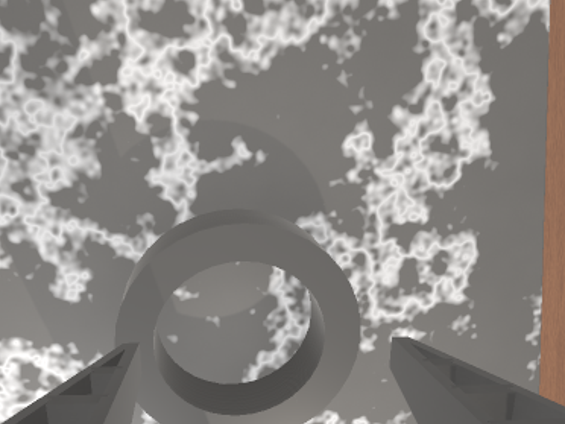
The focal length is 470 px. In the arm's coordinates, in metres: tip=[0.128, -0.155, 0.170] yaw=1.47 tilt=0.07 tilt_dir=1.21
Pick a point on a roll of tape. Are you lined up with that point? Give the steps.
Roll of tape: pixel (263, 395)
Where the gripper would land: (228, 233)
Error right in the image: about 0.017 m
Error up in the image: about -0.086 m
Image right, in the arm's axes = (cos(yaw), sin(yaw)) = (cos(1.47), sin(1.47)) = (0.101, 0.995)
Image up, in the arm's axes = (-sin(yaw), cos(yaw)) = (-0.995, 0.101)
Move = error right * image right + error up * image up = 0.017 * (0.101, 0.995) + (-0.086) * (-0.995, 0.101) = (0.087, 0.008) m
Target = tip + move = (0.128, -0.155) + (0.087, 0.008) = (0.215, -0.147) m
Length of the move = sqrt(0.087^2 + 0.008^2) = 0.087 m
Lined up (within 0.02 m)? 0.087 >= 0.02, so no
